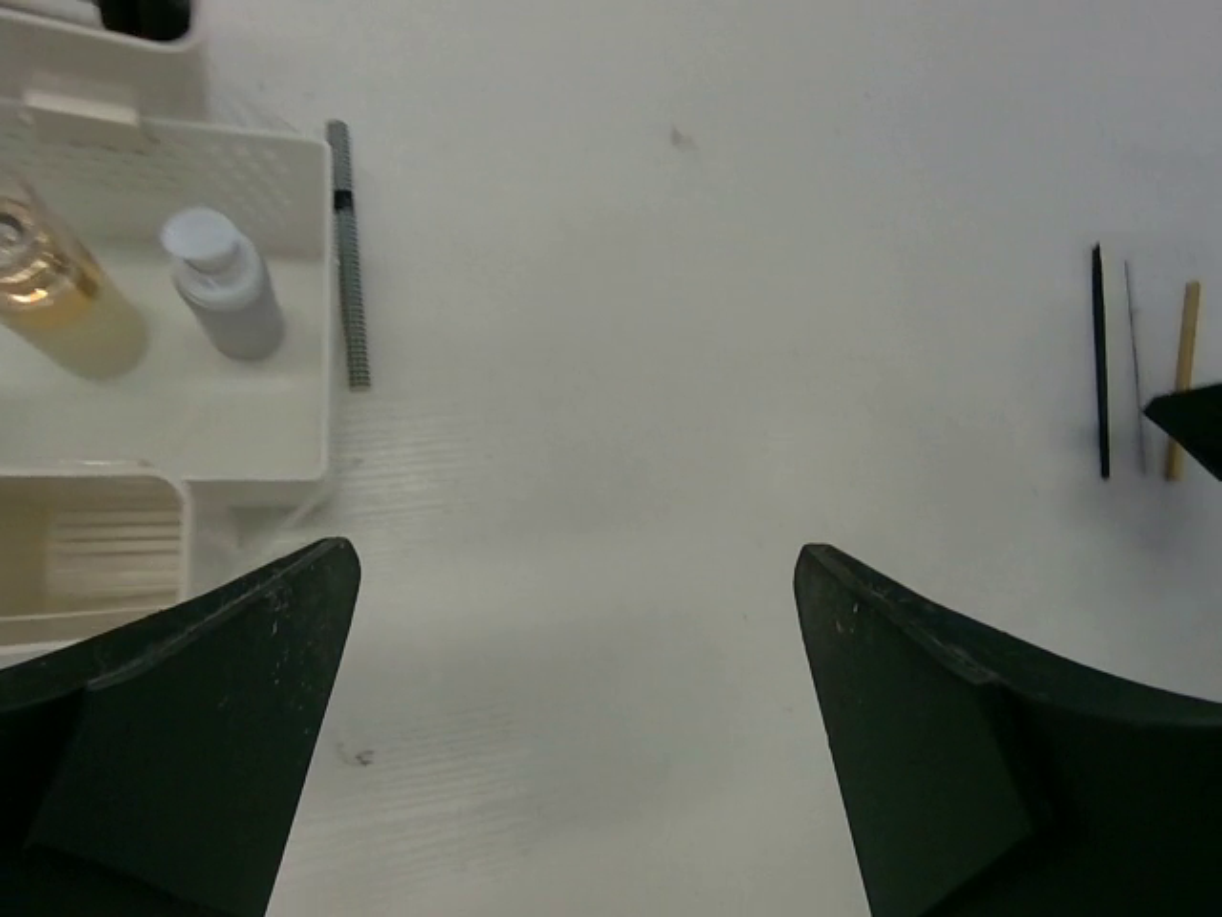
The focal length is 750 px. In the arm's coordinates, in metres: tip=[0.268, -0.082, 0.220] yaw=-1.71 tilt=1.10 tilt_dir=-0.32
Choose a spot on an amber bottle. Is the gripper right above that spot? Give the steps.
Amber bottle: at (42, 287)
Going straight down, the gripper lands at: (440, 586)
Offset right in the picture ~ -0.137 m
Offset up in the picture ~ 0.087 m
Picture right, in the arm's axes = (cos(yaw), sin(yaw)) = (cos(-1.71), sin(-1.71)) = (-0.139, -0.990)
Picture up, in the arm's axes = (-sin(yaw), cos(yaw)) = (0.990, -0.139)
Move = offset right * picture right + offset up * picture up = -0.137 * (-0.139, -0.990) + 0.087 * (0.990, -0.139) = (0.105, 0.124) m
Goal = tip + move = (0.268, -0.082) + (0.105, 0.124) = (0.373, 0.042) m
Distance to move = sqrt(0.105**2 + 0.124**2) = 0.162 m
Lined up (within 0.02 m)? 0.162 >= 0.02, so no
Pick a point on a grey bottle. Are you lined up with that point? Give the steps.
Grey bottle: at (220, 287)
Going straight down, the gripper lands at: (440, 586)
Offset right in the picture ~ -0.089 m
Offset up in the picture ~ 0.095 m
Picture right, in the arm's axes = (cos(yaw), sin(yaw)) = (cos(-1.71), sin(-1.71)) = (-0.139, -0.990)
Picture up, in the arm's axes = (-sin(yaw), cos(yaw)) = (0.990, -0.139)
Move = offset right * picture right + offset up * picture up = -0.089 * (-0.139, -0.990) + 0.095 * (0.990, -0.139) = (0.106, 0.075) m
Goal = tip + move = (0.268, -0.082) + (0.106, 0.075) = (0.374, -0.007) m
Distance to move = sqrt(0.106**2 + 0.075**2) = 0.130 m
Lined up (within 0.02 m)? 0.130 >= 0.02, so no
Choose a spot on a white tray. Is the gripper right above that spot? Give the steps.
White tray: at (191, 163)
Going straight down, the gripper lands at: (440, 586)
Offset right in the picture ~ -0.104 m
Offset up in the picture ~ 0.143 m
Picture right, in the arm's axes = (cos(yaw), sin(yaw)) = (cos(-1.71), sin(-1.71)) = (-0.139, -0.990)
Picture up, in the arm's axes = (-sin(yaw), cos(yaw)) = (0.990, -0.139)
Move = offset right * picture right + offset up * picture up = -0.104 * (-0.139, -0.990) + 0.143 * (0.990, -0.139) = (0.156, 0.083) m
Goal = tip + move = (0.268, -0.082) + (0.156, 0.083) = (0.424, 0.001) m
Distance to move = sqrt(0.156**2 + 0.083**2) = 0.177 m
Lined up (within 0.02 m)? 0.177 >= 0.02, so no
